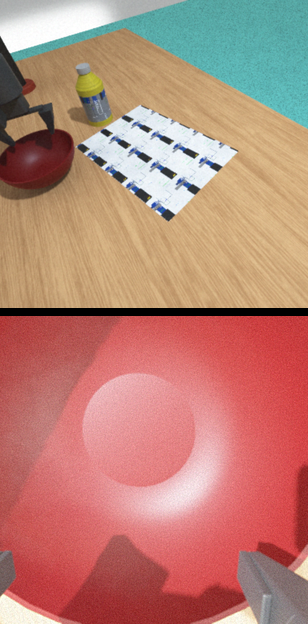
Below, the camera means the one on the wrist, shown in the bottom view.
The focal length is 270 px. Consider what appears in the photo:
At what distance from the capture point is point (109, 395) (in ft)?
0.452

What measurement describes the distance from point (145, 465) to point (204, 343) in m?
0.066

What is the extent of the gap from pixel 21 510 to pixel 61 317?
88 millimetres

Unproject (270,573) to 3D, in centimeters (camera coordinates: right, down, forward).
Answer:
(3.2, 2.9, 7.3)

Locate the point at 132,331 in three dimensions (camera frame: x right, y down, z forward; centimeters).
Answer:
(-1.0, -6.3, 12.2)

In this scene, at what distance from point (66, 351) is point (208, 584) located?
0.405ft

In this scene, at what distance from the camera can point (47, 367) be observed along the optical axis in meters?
0.125

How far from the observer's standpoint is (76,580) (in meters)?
0.124

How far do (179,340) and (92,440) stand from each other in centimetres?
6.6

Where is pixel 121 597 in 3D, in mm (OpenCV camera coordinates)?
(-15, 58, 121)

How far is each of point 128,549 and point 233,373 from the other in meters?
0.100

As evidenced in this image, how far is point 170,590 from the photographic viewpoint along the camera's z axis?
0.122m

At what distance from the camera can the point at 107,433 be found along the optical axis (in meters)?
0.143

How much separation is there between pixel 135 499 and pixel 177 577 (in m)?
0.048

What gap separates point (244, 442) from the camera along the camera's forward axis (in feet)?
0.421

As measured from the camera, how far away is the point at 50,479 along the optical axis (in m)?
0.140

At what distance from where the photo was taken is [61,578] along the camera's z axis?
0.400 feet

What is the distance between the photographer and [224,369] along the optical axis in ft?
0.400
